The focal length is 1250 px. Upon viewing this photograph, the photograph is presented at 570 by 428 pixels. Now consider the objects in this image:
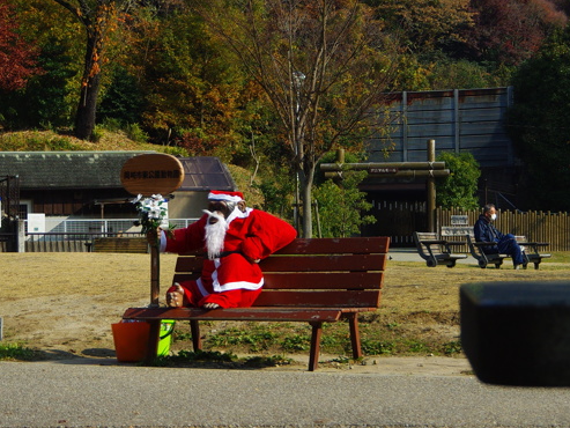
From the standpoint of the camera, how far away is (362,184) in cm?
4911

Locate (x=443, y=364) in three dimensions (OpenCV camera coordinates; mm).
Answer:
(1421, 1355, 11250)

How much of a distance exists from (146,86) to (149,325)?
35.3 m

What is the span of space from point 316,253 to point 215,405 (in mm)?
3469

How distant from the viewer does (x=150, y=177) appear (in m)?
12.2

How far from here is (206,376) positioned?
10152 millimetres

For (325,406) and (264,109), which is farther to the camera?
(264,109)

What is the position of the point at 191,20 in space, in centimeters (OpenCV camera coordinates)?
(-322, -665, 4274)

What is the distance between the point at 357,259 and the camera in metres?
11.5

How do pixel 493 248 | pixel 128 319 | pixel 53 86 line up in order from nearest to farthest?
pixel 128 319, pixel 493 248, pixel 53 86

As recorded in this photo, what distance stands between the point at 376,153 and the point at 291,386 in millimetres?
48651

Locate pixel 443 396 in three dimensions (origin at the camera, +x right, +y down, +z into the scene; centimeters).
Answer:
(113, 130, 893)

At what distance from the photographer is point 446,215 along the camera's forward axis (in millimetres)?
44986

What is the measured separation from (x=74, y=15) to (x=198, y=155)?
6.44 meters

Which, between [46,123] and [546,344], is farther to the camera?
[46,123]

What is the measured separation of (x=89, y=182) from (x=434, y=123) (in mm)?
20962

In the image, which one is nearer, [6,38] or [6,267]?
[6,267]

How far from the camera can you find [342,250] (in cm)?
1164

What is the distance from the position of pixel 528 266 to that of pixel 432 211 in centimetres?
1516

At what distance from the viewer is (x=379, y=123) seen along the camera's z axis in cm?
4155

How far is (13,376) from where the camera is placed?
10127 millimetres

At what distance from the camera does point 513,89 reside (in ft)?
174

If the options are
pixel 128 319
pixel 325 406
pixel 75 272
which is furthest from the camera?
pixel 75 272
